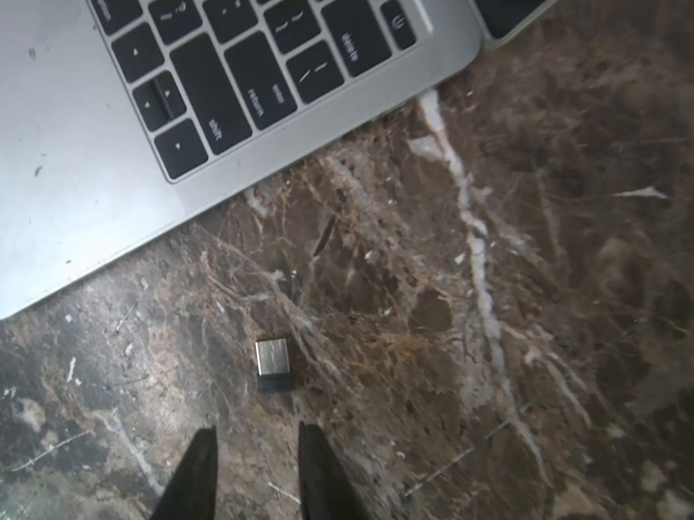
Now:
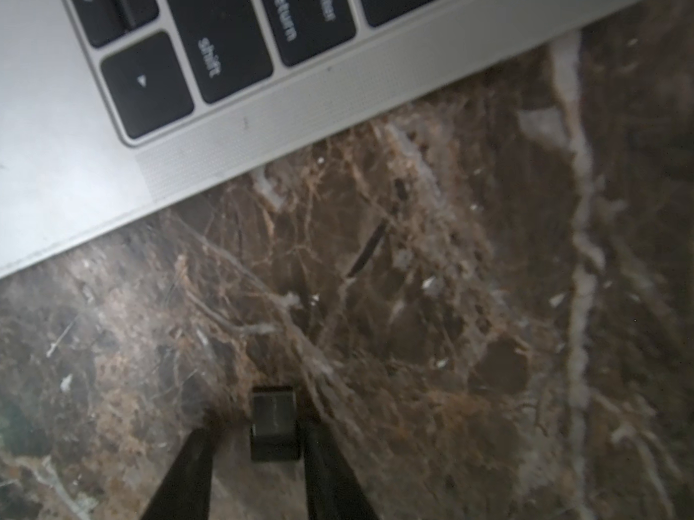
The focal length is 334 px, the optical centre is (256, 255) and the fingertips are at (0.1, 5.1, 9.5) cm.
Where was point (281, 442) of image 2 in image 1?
[279, 376]
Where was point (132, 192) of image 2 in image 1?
[173, 210]
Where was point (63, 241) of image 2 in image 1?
[132, 244]
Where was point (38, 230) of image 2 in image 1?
[117, 238]
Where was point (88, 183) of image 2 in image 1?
[147, 207]
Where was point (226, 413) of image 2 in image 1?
[240, 363]
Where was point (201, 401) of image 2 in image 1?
[222, 355]
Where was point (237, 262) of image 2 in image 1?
[240, 252]
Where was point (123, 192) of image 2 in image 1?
[168, 210]
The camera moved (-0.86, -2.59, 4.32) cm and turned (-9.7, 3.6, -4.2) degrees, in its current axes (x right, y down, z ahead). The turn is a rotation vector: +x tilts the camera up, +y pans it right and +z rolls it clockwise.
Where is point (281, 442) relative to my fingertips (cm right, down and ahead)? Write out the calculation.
Same point in image 1: (279, 376)
Lens distortion: small
Corrected for the turn = (279, 376) rotated by (9.7, -3.6, 4.2) degrees = (251, 316)
Parallax in y = 316 - 442 = -126 px
Pixels from centre = 316 - 255 = 61 px
Depth = (focal length × move down - pixels from centre × move ahead) / parallax = (334 × (-2.59) - 61 × 4.32) / (-126) = (-865.06 - 263.52) / (-126) = -1128.58 / (-126) = 9.0 cm
Right of the camera ≈ 0.7 cm
Down from the camera ≈ 4.7 cm
Offset = (right, down, depth) - fingertips = (0.7, 4.7, 9.0) - (0.1, 5.1, 9.5) = (0.6, -0.4, -0.5) cm
If I closed now, would that point be between the fingertips? yes
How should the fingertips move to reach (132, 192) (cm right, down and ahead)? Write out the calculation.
Same point in image 1: (173, 210)
Lens distortion: small
Corrected for the turn = (173, 210) rotated by (9.7, -3.6, 4.2) degrees = (152, 142)
Parallax in y = 142 - 192 = -50 px
Pixels from centre = 142 - 255 = -113 px
Depth = (focal length × move down - pixels from centre × move ahead) / parallax = (334 × (-2.59) - (-113) × 4.32) / (-50) = (-865.06 - (-488.16)) / (-50) = -376.9 / (-50) = 7.5 cm
Right of the camera = (x - centre x) × depth / focal length = (132 - 256) × 7.5 / 334 = -2.8 cm
Down from the camera = (y - centre y) × depth / focal length = (192 - 255) × 7.5 / 334 = -1.4 cm
Offset = (right, down, depth) - fingertips = (-2.8, -1.4, 7.5) - (0.1, 5.1, 9.5) = (-2.9, -6.5, -2.0) cm
If I closed now, would that point be between the fingertips? no
